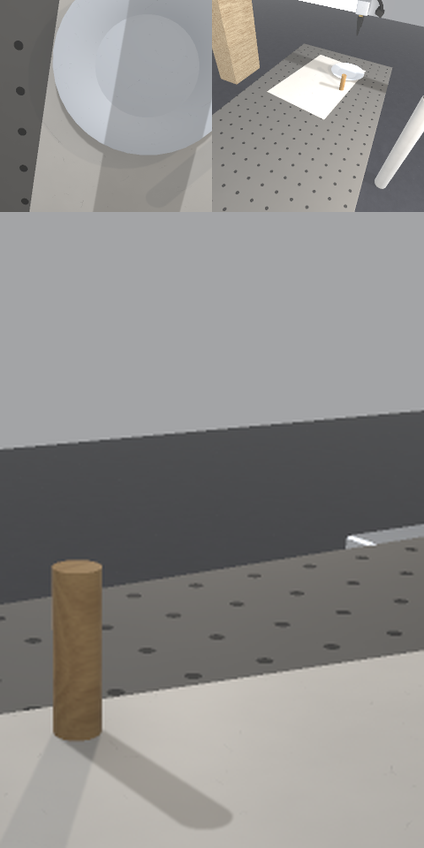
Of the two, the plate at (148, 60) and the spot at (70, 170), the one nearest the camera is the plate at (148, 60).
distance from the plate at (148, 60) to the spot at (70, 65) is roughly 8cm
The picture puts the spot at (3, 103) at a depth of 36cm.
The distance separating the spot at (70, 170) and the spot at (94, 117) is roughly 8cm.
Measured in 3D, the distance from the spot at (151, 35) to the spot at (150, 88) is 5cm.
